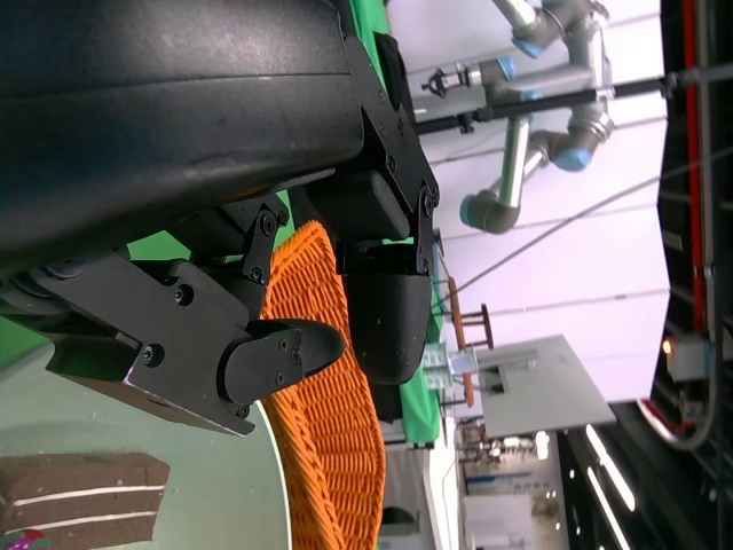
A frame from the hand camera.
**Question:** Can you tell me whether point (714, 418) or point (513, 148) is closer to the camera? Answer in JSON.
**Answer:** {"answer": "point (513, 148)"}

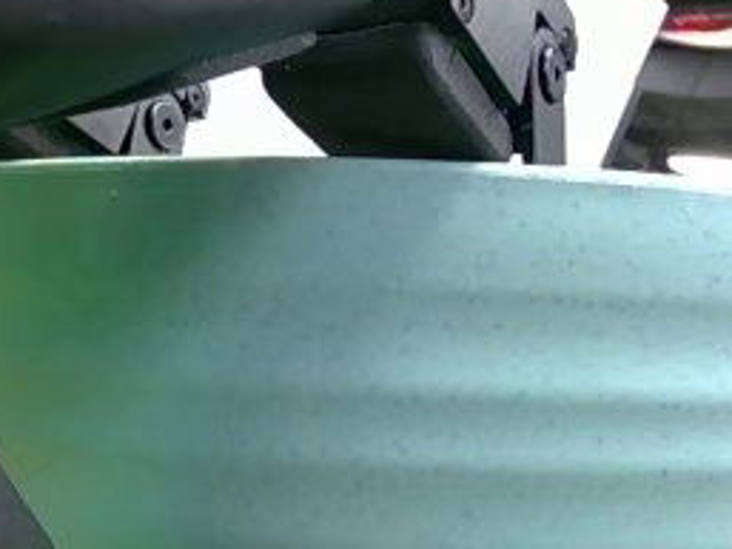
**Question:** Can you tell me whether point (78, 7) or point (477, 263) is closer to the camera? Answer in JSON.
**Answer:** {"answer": "point (78, 7)"}

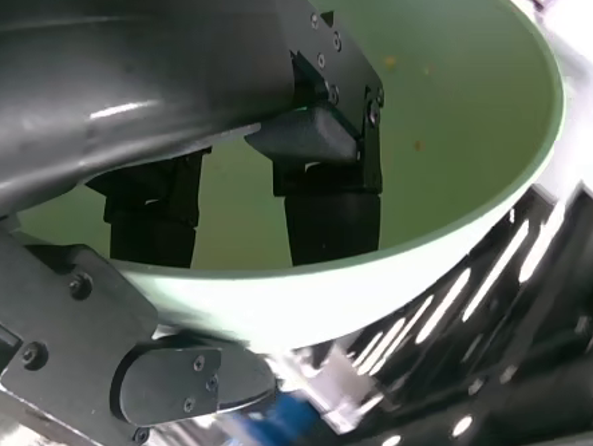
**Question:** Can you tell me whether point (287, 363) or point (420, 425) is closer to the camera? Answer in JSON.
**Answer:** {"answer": "point (287, 363)"}

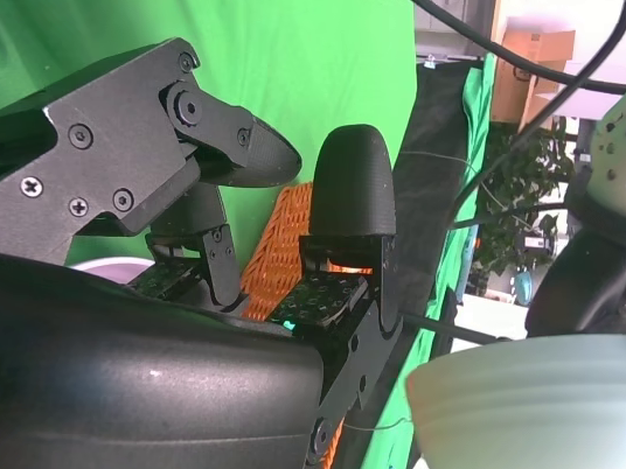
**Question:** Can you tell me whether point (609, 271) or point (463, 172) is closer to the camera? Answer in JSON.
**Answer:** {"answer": "point (609, 271)"}

